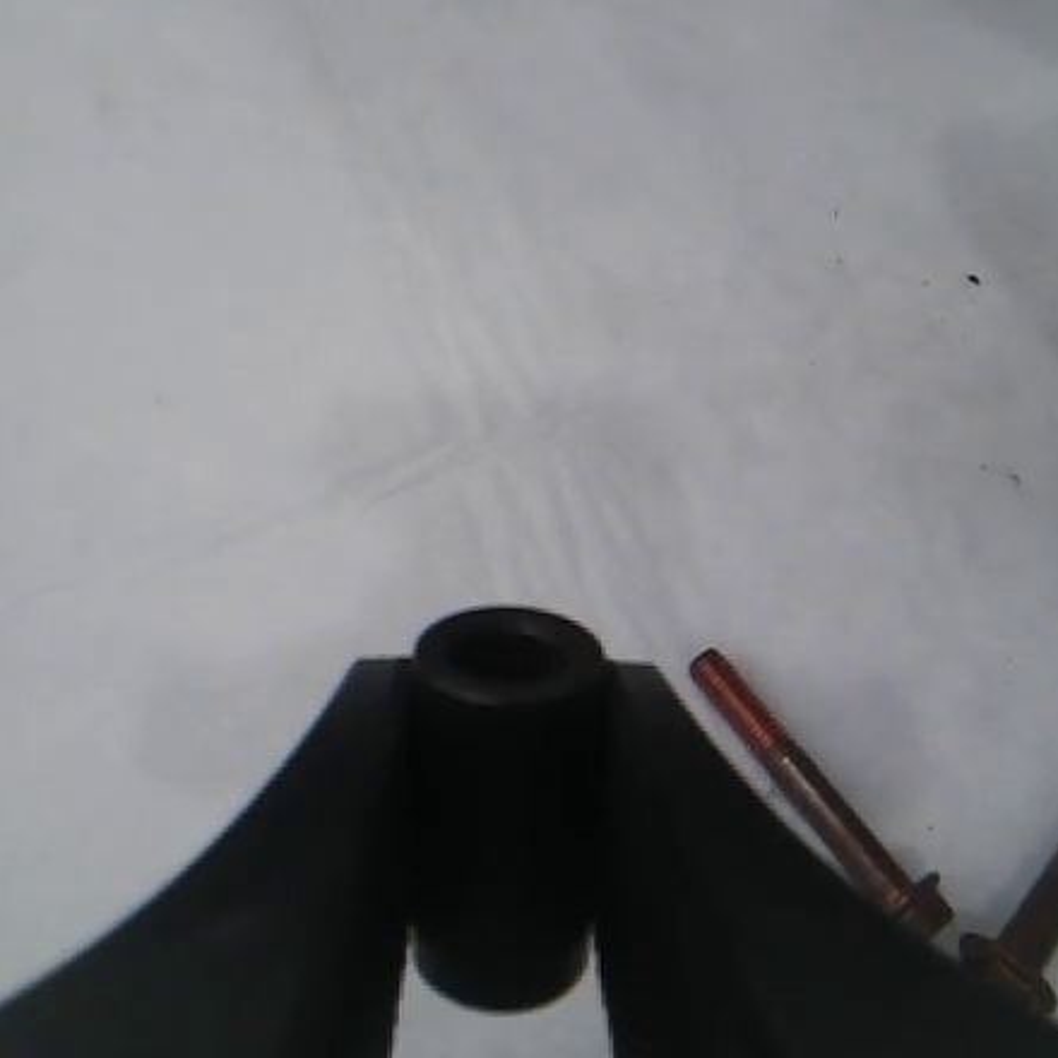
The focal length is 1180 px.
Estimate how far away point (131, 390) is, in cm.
32.3
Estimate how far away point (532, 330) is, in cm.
32.9
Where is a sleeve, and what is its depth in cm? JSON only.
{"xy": [503, 828], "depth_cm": 10.4}
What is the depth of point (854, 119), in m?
0.361
